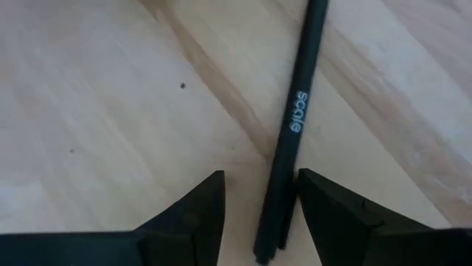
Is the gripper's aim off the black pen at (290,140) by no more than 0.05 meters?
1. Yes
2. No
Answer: 1
